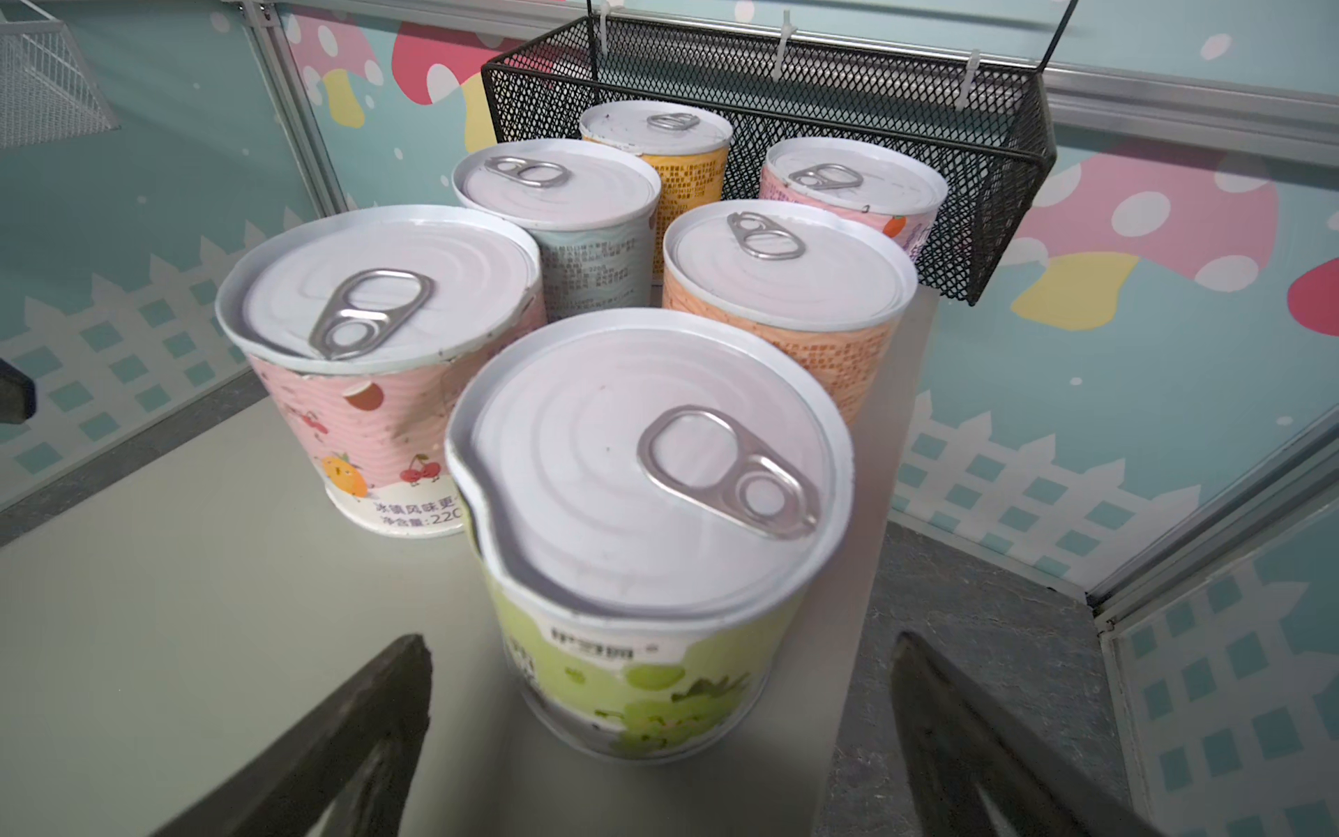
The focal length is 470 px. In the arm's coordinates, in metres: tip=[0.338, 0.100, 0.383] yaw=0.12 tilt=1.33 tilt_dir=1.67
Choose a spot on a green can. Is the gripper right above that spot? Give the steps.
Green can: pixel (646, 508)
Where the gripper would land: (653, 667)
Gap right in the image ≈ -0.004 m
Gap up in the image ≈ 0.011 m
Image right, in the arm's axes = (cos(yaw), sin(yaw)) = (cos(0.12), sin(0.12)) = (0.993, 0.120)
Image up, in the arm's axes = (-sin(yaw), cos(yaw)) = (-0.120, 0.993)
Move = gap right × image right + gap up × image up = -0.004 × (0.993, 0.120) + 0.011 × (-0.120, 0.993) = (-0.005, 0.010) m
Target = tip + move = (0.338, 0.100) + (-0.005, 0.010) = (0.333, 0.110) m
Distance to move = √((-0.005)² + 0.010²) = 0.011 m
Lined up (within 0.02 m)? 0.011 < 0.02, so yes
